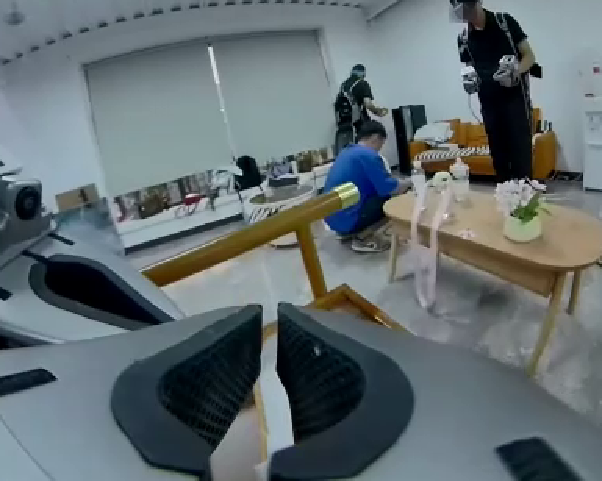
Q: Report the depth value at the point at [229, 75]. Tell me briefly.
A: The depth is 2.62 m.
Q: The point at [177, 230] and the point at [244, 261]: distance? Tell me briefly.
A: That's roughly 1.38 m.
Q: So how far away from us is the point at [265, 113] in this picture? Tell me briefly.
A: Somewhere near 3.00 m.
Q: Estimate how far from the lens the point at [168, 142] is. Tell me briefly.
A: About 2.61 m.
Q: Which is nearer to us in this shot, the point at [177, 230] or the point at [244, 261]? Tell me briefly.
A: The point at [244, 261] is closest.
